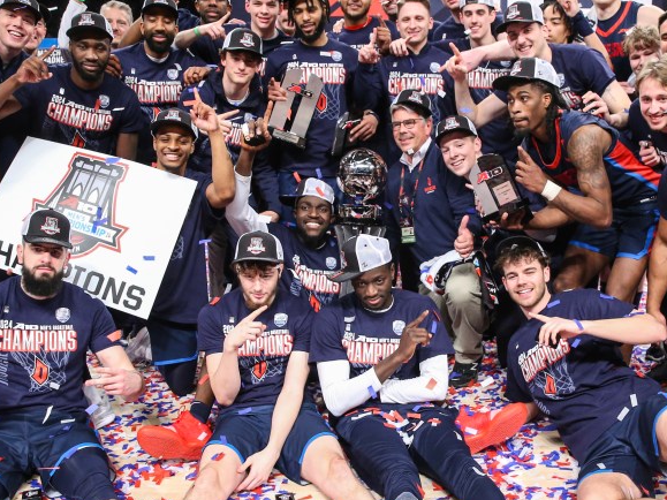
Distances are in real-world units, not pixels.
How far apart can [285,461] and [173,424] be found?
38.1 inches

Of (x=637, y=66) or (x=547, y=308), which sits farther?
(x=637, y=66)

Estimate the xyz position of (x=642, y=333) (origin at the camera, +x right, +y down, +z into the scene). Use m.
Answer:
(1.50, 0.40, 3.65)

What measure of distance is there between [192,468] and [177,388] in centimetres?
97

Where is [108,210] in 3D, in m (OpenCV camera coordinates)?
(-1.39, -0.24, 5.00)

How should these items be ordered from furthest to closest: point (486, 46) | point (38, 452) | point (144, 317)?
point (486, 46), point (144, 317), point (38, 452)

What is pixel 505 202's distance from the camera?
182 inches

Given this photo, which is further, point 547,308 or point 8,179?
point 8,179

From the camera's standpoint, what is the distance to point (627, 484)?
3.32m

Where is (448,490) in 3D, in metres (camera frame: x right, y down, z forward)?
(0.54, 1.12, 3.52)

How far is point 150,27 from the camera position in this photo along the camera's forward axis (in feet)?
19.1

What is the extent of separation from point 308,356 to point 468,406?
4.08 feet

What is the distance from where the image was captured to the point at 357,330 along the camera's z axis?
4.03 meters

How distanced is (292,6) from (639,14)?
301 cm

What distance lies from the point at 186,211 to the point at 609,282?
2.72 m

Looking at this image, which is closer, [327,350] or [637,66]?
[327,350]

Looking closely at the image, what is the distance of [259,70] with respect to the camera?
555 centimetres

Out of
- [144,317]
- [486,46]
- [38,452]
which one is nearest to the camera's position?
[38,452]

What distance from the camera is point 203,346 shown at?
410 cm

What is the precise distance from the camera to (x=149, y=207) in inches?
196

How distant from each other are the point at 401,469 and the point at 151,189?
8.33 ft

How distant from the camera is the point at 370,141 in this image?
223 inches

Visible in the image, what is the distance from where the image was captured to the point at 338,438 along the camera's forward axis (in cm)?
397
